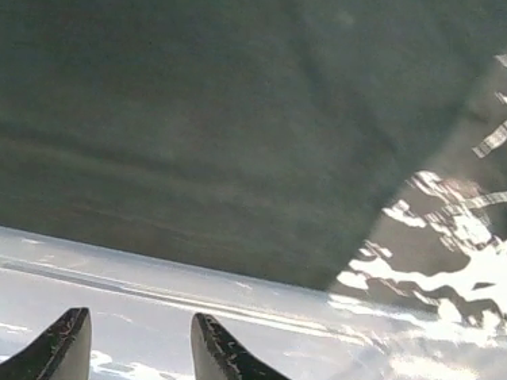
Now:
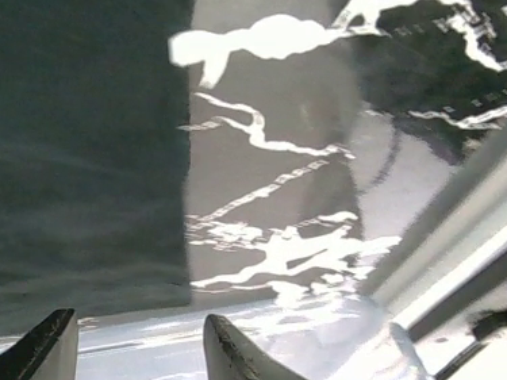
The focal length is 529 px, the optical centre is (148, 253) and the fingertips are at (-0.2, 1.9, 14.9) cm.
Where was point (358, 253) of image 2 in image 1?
out of view
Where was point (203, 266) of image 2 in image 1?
[414, 256]
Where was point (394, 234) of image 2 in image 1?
out of view
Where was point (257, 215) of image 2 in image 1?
[501, 218]
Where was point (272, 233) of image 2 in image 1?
[492, 241]
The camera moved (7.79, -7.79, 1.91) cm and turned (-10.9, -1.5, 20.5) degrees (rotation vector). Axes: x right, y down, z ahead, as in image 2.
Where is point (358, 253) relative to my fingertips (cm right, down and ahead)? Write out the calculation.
Same point in image 1: out of view, so can't triangulate
Depth by eye: about 18.4 cm
Right of the camera = (x - centre x) * depth / focal length = (358 - 148) * 18.4 / 529 = 7.3 cm
Down from the camera = (y - centre y) * depth / focal length = (253 - 253) * 18.4 / 529 = 0.0 cm
From the fingertips = (right, down, depth) - fingertips = (7.3, 0.0, 18.4) - (-0.2, 1.9, 14.9) = (7.5, -1.9, 3.5) cm
Between the fingers? no
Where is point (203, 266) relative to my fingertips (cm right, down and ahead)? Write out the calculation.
Same point in image 1: (414, 256)
Lens distortion: small
Corrected for the turn = (414, 256) rotated by (10.9, 1.5, -20.5) degrees = (406, 54)
Shift in y = 54 - 266 = -212 px
Pixels from centre = 54 - 253 = -199 px
Depth = (focal length * move down - pixels from centre * move ahead) / shift = (529 * (-7.79) - (-199) * 1.91) / (-212) = (-4120.91 - (-380.09)) / (-212) = -3740.82 / (-212) = 17.6 cm
Right of the camera = (x - centre x) * depth / focal length = (203 - 148) * 17.6 / 529 = 1.8 cm
Down from the camera = (y - centre y) * depth / focal length = (266 - 253) * 17.6 / 529 = 0.4 cm
From the fingertips = (right, down, depth) - fingertips = (1.8, 0.4, 17.6) - (-0.2, 1.9, 14.9) = (2.0, -1.5, 2.7) cm
Between the fingers? no
